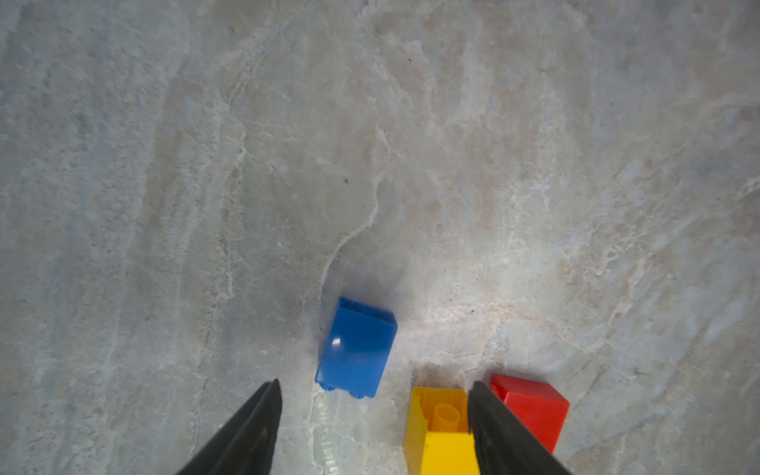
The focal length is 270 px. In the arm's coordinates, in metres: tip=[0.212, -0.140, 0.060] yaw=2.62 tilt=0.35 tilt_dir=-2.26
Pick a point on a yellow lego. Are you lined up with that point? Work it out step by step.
Yellow lego: pixel (436, 448)
Going straight down, the gripper lands at: (366, 344)
Offset right in the image ≈ 0.031 m
Offset up in the image ≈ -0.042 m
Image right, in the arm's axes = (cos(yaw), sin(yaw)) = (cos(2.62), sin(2.62)) = (-0.867, 0.498)
Image up, in the arm's axes = (-sin(yaw), cos(yaw)) = (-0.498, -0.867)
Move = offset right · image right + offset up · image up = 0.031 · (-0.867, 0.498) + (-0.042) · (-0.498, -0.867) = (-0.006, 0.052) m
New position = tip + move = (0.212, -0.140) + (-0.006, 0.052) = (0.206, -0.088) m
Distance to move = √((-0.006)² + 0.052²) = 0.052 m
Lined up (within 0.02 m)? 0.052 ≥ 0.02, so no
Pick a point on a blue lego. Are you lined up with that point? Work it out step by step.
Blue lego: pixel (355, 349)
Going straight down, the gripper lands at: (366, 344)
Offset right in the image ≈ -0.006 m
Offset up in the image ≈ -0.002 m
Image right, in the arm's axes = (cos(yaw), sin(yaw)) = (cos(2.62), sin(2.62)) = (-0.867, 0.498)
Image up, in the arm's axes = (-sin(yaw), cos(yaw)) = (-0.498, -0.867)
Move = offset right · image right + offset up · image up = -0.006 · (-0.867, 0.498) + (-0.002) · (-0.498, -0.867) = (0.006, -0.001) m
New position = tip + move = (0.212, -0.140) + (0.006, -0.001) = (0.218, -0.141) m
Distance to move = √(0.006² + (-0.001)²) = 0.006 m
Lined up (within 0.02 m)? 0.006 < 0.02, so yes
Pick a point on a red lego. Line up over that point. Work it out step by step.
Red lego: pixel (531, 407)
Going straight down, the gripper lands at: (366, 344)
Offset right in the image ≈ 0.089 m
Offset up in the image ≈ -0.038 m
Image right, in the arm's axes = (cos(yaw), sin(yaw)) = (cos(2.62), sin(2.62)) = (-0.867, 0.498)
Image up, in the arm's axes = (-sin(yaw), cos(yaw)) = (-0.498, -0.867)
Move = offset right · image right + offset up · image up = 0.089 · (-0.867, 0.498) + (-0.038) · (-0.498, -0.867) = (-0.058, 0.077) m
New position = tip + move = (0.212, -0.140) + (-0.058, 0.077) = (0.154, -0.063) m
Distance to move = √((-0.058)² + 0.077²) = 0.096 m
Lined up already (within 0.02 m)? 0.096 ≥ 0.02, so no
